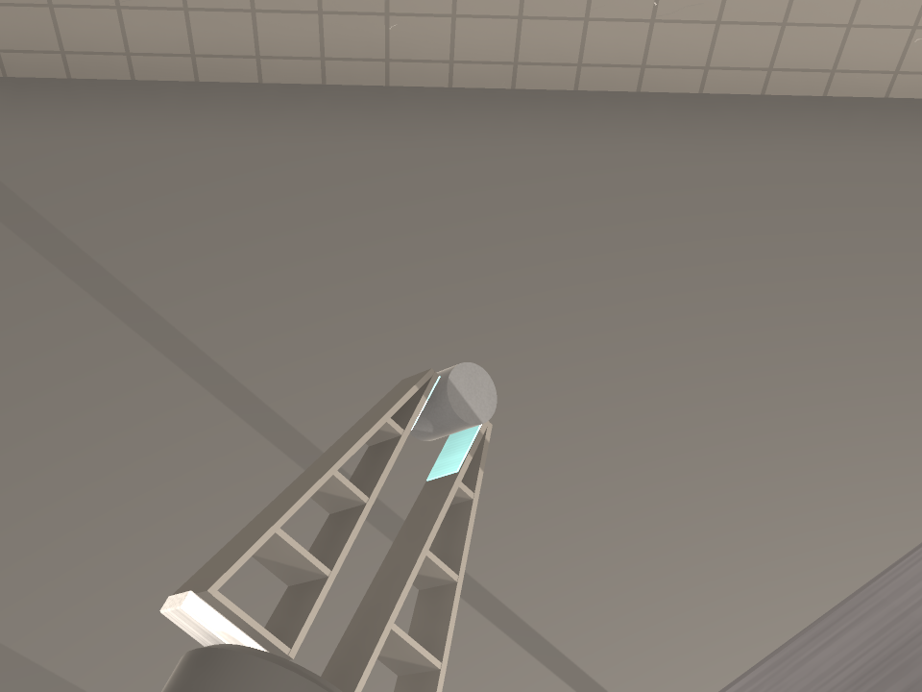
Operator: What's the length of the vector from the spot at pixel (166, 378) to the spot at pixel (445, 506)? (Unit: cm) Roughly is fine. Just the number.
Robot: 20
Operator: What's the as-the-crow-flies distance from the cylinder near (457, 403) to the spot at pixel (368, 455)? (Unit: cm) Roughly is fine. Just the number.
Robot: 3
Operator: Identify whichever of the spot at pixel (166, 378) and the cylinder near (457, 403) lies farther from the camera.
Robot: spot at pixel (166, 378)
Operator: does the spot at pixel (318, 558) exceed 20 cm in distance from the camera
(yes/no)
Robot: yes
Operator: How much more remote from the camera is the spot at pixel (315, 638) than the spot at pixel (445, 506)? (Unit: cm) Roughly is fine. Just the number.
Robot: 10
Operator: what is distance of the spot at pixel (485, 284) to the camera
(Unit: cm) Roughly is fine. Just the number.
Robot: 67
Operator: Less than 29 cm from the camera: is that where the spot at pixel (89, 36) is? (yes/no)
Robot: no
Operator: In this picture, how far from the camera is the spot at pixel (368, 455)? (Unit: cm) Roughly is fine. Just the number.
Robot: 49
